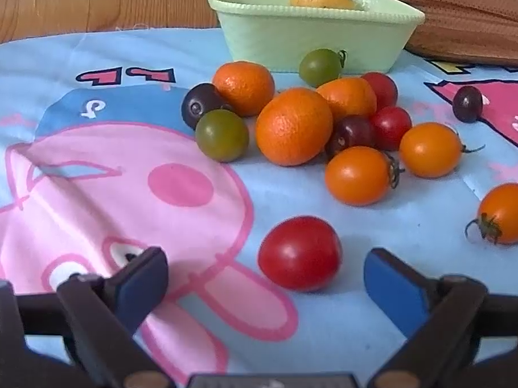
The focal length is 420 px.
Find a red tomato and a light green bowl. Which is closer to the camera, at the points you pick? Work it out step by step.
Red tomato: at (300, 253), depth ≈ 14.2 cm
Light green bowl: at (268, 32), depth ≈ 29.2 cm
Compare the depths: 14.2 < 29.2
Closer: red tomato
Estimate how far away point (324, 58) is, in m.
0.290
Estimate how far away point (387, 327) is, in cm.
14.0
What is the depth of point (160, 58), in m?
0.335
